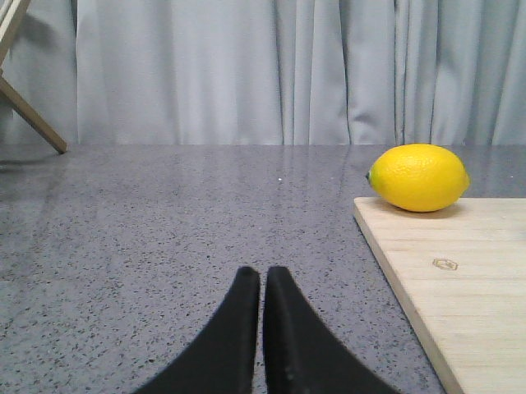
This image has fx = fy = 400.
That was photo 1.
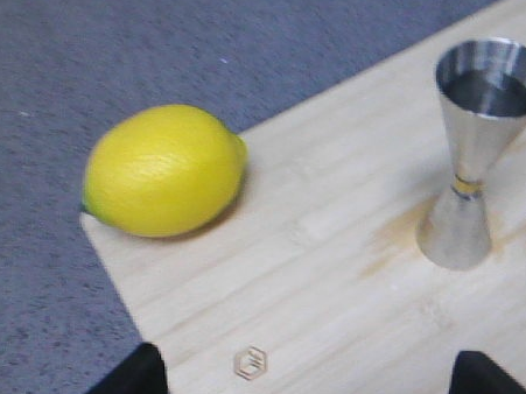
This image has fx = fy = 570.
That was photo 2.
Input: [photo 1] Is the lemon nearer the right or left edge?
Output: right
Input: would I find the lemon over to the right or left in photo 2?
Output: left
